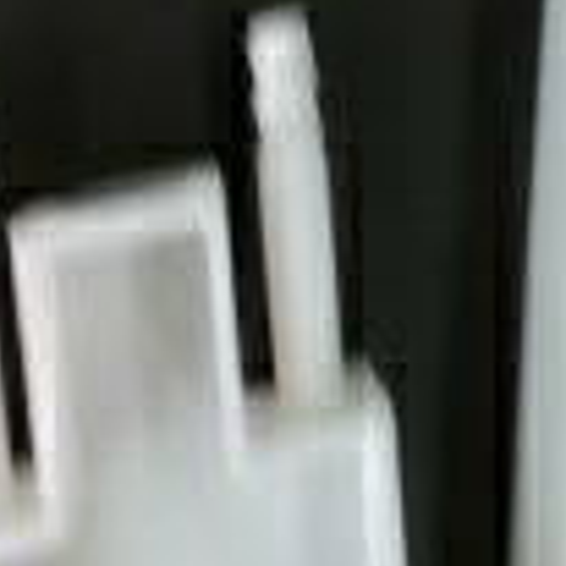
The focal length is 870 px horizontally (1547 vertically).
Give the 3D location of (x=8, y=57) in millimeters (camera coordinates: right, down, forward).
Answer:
(-58, -27, 192)

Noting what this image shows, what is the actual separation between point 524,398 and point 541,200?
0.028 metres

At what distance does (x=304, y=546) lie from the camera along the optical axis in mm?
202

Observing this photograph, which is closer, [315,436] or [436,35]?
[315,436]

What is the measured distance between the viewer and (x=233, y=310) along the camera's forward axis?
0.650ft

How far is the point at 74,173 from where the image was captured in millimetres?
195

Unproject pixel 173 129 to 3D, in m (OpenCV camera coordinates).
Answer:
(-0.024, -0.019, 0.197)

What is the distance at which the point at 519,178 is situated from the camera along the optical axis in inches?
8.08

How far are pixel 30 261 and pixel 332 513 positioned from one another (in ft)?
0.246

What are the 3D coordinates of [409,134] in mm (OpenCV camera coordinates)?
(30, -20, 202)

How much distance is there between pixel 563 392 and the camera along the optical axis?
0.185 m

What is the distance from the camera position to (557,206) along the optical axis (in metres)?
0.192

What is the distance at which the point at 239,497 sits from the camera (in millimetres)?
200

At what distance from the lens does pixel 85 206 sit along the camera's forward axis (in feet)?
0.644

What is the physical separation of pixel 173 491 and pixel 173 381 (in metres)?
0.014

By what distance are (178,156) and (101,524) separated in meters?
0.049

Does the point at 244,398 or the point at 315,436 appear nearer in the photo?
the point at 315,436

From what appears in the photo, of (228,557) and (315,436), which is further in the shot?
(228,557)

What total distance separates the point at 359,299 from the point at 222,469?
3.9cm

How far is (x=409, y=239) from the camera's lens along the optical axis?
0.668 feet

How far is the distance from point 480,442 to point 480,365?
11mm
